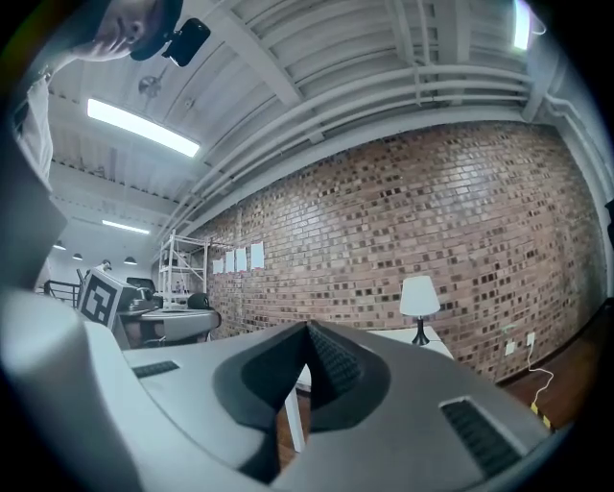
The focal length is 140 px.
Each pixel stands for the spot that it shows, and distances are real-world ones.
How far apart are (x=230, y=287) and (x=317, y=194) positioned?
1534 millimetres

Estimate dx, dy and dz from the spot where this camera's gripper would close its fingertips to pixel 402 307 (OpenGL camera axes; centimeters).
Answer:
(48.6, -27.0, -51.5)

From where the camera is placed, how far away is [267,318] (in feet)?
4.372

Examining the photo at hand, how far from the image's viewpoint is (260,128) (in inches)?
57.16

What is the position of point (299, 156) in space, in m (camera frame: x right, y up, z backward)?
(-0.089, 0.997, -1.518)

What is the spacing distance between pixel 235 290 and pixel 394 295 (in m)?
1.680

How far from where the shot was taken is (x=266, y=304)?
4.488 ft

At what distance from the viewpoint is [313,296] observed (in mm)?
1154

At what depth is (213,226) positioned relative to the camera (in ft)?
7.262

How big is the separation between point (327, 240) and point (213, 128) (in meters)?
1.927

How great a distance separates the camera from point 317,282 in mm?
1162

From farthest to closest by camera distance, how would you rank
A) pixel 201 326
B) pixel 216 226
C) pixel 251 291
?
pixel 216 226 > pixel 251 291 > pixel 201 326

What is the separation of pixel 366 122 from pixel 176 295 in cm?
333.0

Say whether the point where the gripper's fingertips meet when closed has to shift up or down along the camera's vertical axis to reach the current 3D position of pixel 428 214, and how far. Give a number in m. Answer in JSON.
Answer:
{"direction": "up", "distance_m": 0.253}

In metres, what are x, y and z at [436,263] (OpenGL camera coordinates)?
(0.859, -0.138, -0.768)

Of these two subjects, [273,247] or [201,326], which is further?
[273,247]

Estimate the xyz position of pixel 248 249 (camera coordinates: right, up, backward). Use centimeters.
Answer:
(-68.8, -7.4, -163.0)

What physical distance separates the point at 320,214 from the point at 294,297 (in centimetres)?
76.8

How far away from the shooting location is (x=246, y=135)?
151.7cm

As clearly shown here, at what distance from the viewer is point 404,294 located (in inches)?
25.06

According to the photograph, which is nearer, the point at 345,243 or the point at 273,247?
the point at 345,243

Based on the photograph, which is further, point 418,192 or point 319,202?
point 319,202

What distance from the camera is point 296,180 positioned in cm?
146.9

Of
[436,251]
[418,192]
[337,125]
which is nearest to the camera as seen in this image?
[436,251]

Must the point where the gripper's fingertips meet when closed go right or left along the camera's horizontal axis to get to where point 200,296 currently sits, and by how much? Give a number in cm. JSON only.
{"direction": "left", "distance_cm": 97.1}

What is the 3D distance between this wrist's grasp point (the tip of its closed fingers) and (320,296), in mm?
1090

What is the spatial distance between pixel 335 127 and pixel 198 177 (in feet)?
7.037
